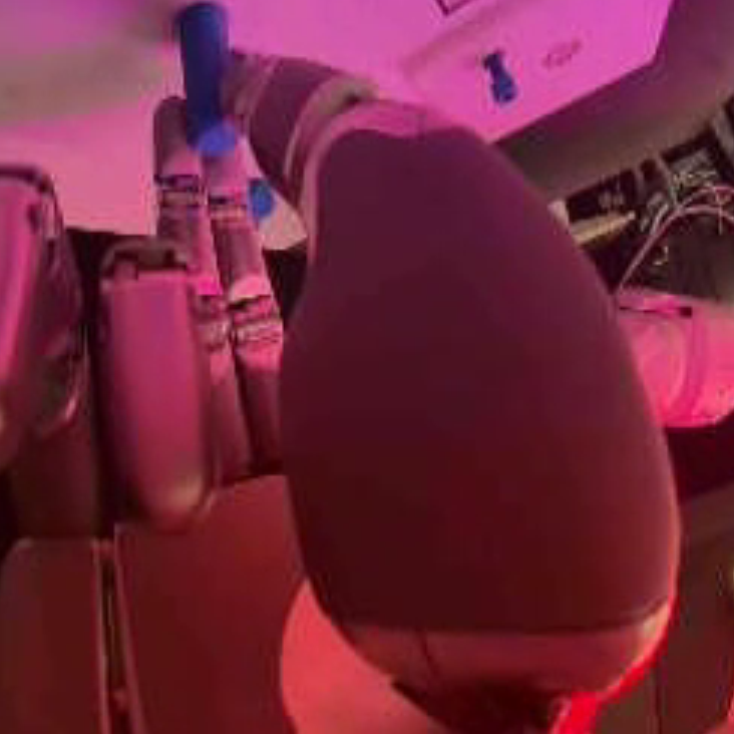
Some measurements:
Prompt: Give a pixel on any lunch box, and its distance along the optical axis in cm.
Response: I don't see the lunch box anywhere in the frame.

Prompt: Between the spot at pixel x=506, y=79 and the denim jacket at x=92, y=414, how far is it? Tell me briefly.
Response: I can't spot any denim jacket.

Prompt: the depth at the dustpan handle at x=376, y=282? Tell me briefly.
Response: I can't see the dustpan handle here.

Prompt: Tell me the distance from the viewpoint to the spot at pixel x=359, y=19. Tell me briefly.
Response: The depth is 13.4 cm.

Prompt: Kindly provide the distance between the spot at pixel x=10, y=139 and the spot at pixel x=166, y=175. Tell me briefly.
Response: 9.5 cm

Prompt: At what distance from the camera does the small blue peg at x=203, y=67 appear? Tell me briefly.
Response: The depth is 9.7 cm.

